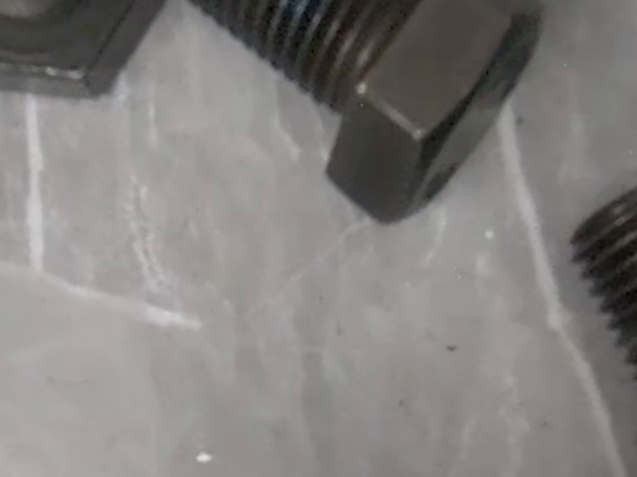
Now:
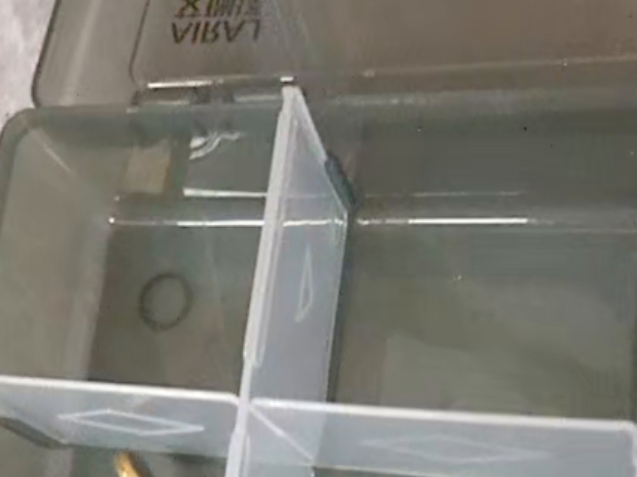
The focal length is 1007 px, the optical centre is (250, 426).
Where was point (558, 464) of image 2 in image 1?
out of view
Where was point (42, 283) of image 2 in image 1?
out of view
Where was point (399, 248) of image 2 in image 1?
out of view
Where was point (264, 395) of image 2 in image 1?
out of view
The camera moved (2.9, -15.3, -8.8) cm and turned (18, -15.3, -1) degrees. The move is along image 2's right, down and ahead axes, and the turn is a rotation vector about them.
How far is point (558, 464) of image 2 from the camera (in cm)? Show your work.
Match in image 1: out of view, so can't triangulate
Depth by eye: about 19.8 cm
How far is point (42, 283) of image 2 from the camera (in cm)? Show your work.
Match in image 1: out of view, so can't triangulate
Depth by eye: about 25.4 cm
